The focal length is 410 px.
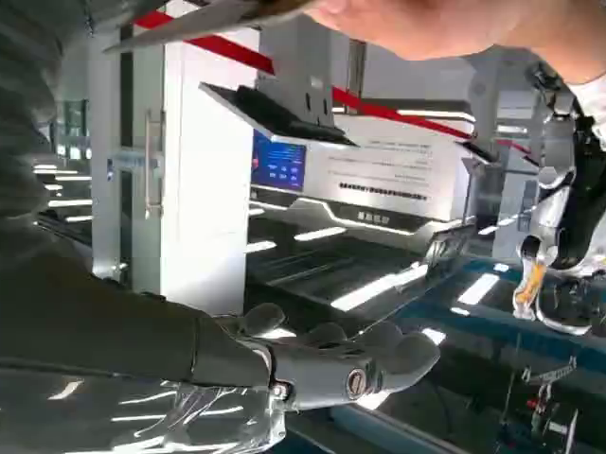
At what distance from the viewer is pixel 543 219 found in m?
1.455

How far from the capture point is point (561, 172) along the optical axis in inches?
56.05

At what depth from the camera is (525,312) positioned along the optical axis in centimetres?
167.0

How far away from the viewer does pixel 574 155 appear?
55.82 inches

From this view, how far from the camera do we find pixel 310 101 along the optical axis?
1198mm

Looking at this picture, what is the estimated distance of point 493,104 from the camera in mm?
2978

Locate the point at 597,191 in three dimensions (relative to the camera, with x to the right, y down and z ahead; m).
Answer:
(1.120, -0.136, 1.486)

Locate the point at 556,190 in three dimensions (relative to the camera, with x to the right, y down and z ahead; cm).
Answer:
(92.0, -13.3, 142.9)

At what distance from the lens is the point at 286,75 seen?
46.16 inches

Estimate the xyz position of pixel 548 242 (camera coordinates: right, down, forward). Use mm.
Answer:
(909, 58, 1456)

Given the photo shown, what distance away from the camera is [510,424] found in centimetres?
178.1

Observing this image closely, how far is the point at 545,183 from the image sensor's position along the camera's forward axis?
1.449 metres
